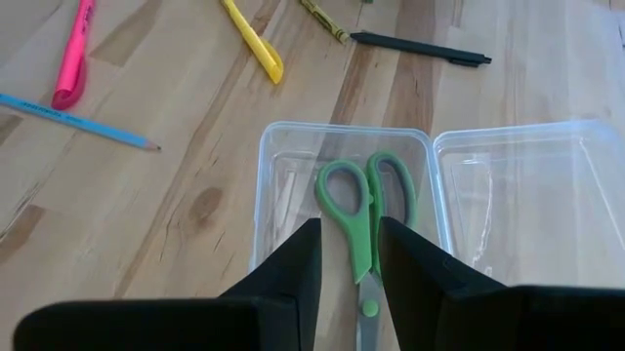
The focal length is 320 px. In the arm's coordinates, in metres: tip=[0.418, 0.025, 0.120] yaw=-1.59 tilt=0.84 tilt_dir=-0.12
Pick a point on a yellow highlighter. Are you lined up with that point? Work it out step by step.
Yellow highlighter: at (264, 50)
Going straight down, the gripper lands at: (312, 286)
Gap right in the image: about -0.049 m
Gap up in the image: about 0.199 m
Image right, in the arm's axes = (cos(yaw), sin(yaw)) = (cos(-1.59), sin(-1.59)) = (-0.019, -1.000)
Image up, in the arm's axes = (-sin(yaw), cos(yaw)) = (1.000, -0.019)
Move = gap right * image right + gap up * image up = -0.049 * (-0.019, -1.000) + 0.199 * (1.000, -0.019) = (0.200, 0.045) m
Target = tip + move = (0.418, 0.025) + (0.200, 0.045) = (0.618, 0.070) m
Length of the move = sqrt(0.200^2 + 0.045^2) = 0.205 m
Lined up (within 0.02 m)? 0.205 >= 0.02, so no
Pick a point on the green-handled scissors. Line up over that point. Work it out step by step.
Green-handled scissors: at (358, 223)
Going straight down, the gripper lands at: (312, 286)
Gap right in the image: about 0.031 m
Gap up in the image: about 0.043 m
Image right, in the arm's axes = (cos(yaw), sin(yaw)) = (cos(-1.59), sin(-1.59)) = (-0.019, -1.000)
Image up, in the arm's axes = (-sin(yaw), cos(yaw)) = (1.000, -0.019)
Move = gap right * image right + gap up * image up = 0.031 * (-0.019, -1.000) + 0.043 * (1.000, -0.019) = (0.042, -0.032) m
Target = tip + move = (0.418, 0.025) + (0.042, -0.032) = (0.460, -0.007) m
Length of the move = sqrt(0.042^2 + (-0.032)^2) = 0.053 m
Lined up before moving (within 0.02 m)? 0.053 >= 0.02, so no
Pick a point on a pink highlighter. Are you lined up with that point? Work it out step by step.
Pink highlighter: at (72, 73)
Going straight down, the gripper lands at: (312, 286)
Gap right in the image: about -0.197 m
Gap up in the image: about 0.154 m
Image right, in the arm's axes = (cos(yaw), sin(yaw)) = (cos(-1.59), sin(-1.59)) = (-0.019, -1.000)
Image up, in the arm's axes = (-sin(yaw), cos(yaw)) = (1.000, -0.019)
Move = gap right * image right + gap up * image up = -0.197 * (-0.019, -1.000) + 0.154 * (1.000, -0.019) = (0.158, 0.194) m
Target = tip + move = (0.418, 0.025) + (0.158, 0.194) = (0.576, 0.219) m
Length of the move = sqrt(0.158^2 + 0.194^2) = 0.250 m
Lined up (within 0.02 m)? 0.250 >= 0.02, so no
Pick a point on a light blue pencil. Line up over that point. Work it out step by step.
Light blue pencil: at (101, 130)
Going straight down, the gripper lands at: (312, 286)
Gap right in the image: about -0.167 m
Gap up in the image: about 0.109 m
Image right, in the arm's axes = (cos(yaw), sin(yaw)) = (cos(-1.59), sin(-1.59)) = (-0.019, -1.000)
Image up, in the arm's axes = (-sin(yaw), cos(yaw)) = (1.000, -0.019)
Move = gap right * image right + gap up * image up = -0.167 * (-0.019, -1.000) + 0.109 * (1.000, -0.019) = (0.112, 0.165) m
Target = tip + move = (0.418, 0.025) + (0.112, 0.165) = (0.530, 0.190) m
Length of the move = sqrt(0.112^2 + 0.165^2) = 0.199 m
Lined up before moving (within 0.02 m)? 0.199 >= 0.02, so no
